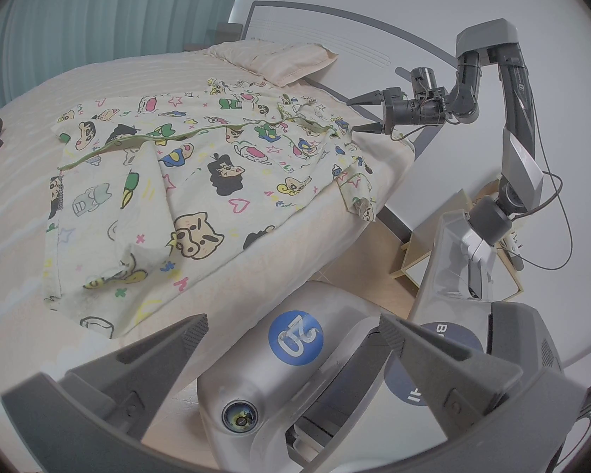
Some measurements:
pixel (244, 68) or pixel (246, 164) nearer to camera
pixel (246, 164)
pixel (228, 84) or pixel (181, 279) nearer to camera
pixel (181, 279)
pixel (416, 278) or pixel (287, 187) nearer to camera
pixel (287, 187)
